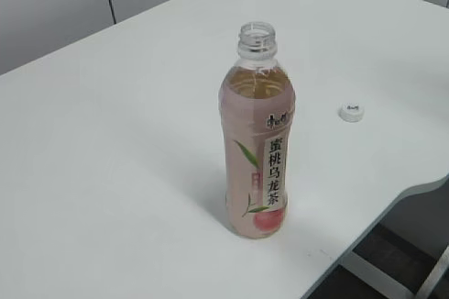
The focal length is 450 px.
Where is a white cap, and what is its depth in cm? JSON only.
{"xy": [352, 112], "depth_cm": 51.5}
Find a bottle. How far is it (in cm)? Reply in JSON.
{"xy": [256, 95], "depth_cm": 30.0}
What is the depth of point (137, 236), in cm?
42.1
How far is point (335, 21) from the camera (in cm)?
67.4
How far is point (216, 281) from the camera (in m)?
0.38
